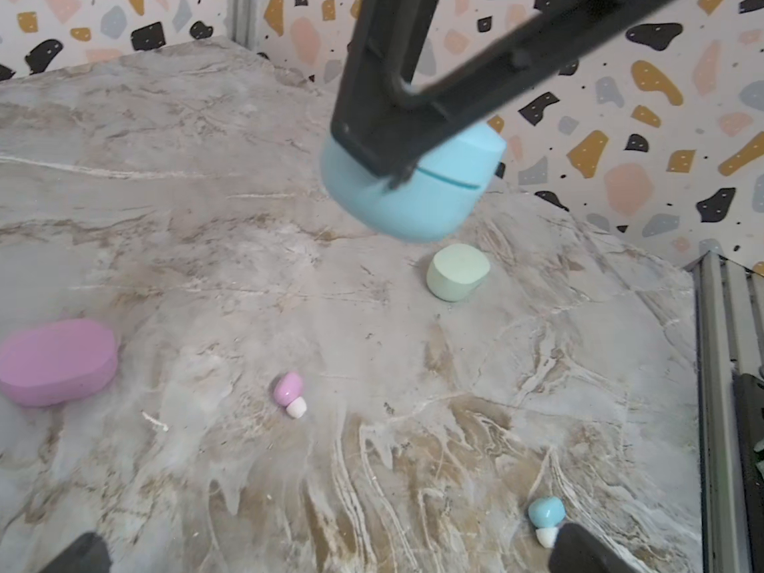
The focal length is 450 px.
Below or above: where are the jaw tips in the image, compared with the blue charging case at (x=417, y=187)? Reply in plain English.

The jaw tips appear below the blue charging case at (x=417, y=187) in the image.

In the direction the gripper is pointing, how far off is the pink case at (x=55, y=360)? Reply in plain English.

Along the tool axis, the pink case at (x=55, y=360) sits beyond the tool tip by 0.145 m.

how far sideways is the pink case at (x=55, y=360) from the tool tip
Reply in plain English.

The lateral move that lines the hand up with the pink case at (x=55, y=360) is 0.146 m to the left.

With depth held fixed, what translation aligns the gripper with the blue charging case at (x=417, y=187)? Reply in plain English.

The end effector points straight at the blue charging case at (x=417, y=187) after shifting 0.020 m to the right and 0.066 m up.

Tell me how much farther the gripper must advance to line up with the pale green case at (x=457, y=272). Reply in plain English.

The along-axis distance from the fingertips to the pale green case at (x=457, y=272) works out to 0.282 m.

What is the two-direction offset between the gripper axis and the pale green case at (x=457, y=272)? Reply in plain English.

To line the gripper up with the pale green case at (x=457, y=272) in its own frame, it should move 0.112 m to the right and 0.058 m down.

